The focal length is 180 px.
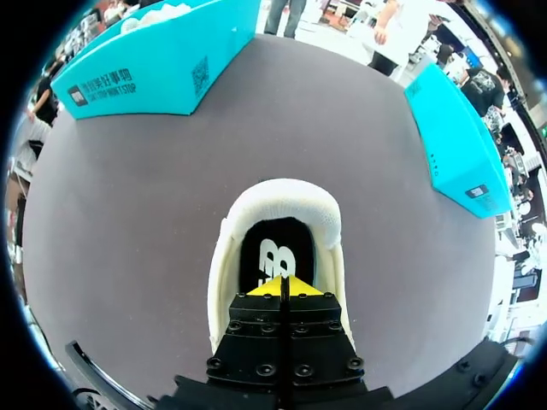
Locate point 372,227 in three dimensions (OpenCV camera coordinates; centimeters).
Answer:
(10.5, 2.1, 20.2)

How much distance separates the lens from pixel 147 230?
0.486 feet

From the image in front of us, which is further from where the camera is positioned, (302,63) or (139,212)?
(302,63)

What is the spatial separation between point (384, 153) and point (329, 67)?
21.5 cm

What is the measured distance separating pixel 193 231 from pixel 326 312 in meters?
0.14

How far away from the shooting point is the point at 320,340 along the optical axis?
6.0cm

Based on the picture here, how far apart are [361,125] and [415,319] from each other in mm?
319

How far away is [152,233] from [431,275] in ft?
1.28

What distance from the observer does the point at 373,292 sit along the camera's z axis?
0.18 meters

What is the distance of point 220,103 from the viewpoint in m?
0.20

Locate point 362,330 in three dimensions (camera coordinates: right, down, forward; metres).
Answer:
(0.093, 0.146, 0.169)

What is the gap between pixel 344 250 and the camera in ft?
0.62

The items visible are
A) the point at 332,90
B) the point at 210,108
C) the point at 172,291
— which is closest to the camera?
the point at 172,291

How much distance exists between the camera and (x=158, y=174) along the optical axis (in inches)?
6.43

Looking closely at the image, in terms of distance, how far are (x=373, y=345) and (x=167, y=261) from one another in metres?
0.27

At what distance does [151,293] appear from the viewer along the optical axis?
0.439 feet

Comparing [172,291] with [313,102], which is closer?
[172,291]

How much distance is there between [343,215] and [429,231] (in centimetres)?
17.6

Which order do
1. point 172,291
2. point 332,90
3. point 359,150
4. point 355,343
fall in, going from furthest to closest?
point 332,90
point 359,150
point 355,343
point 172,291

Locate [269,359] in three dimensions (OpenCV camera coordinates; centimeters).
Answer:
(-0.6, 5.5, 5.0)

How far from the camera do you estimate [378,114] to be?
0.858 feet

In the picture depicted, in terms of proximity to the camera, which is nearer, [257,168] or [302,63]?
[257,168]

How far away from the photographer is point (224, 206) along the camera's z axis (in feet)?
0.56
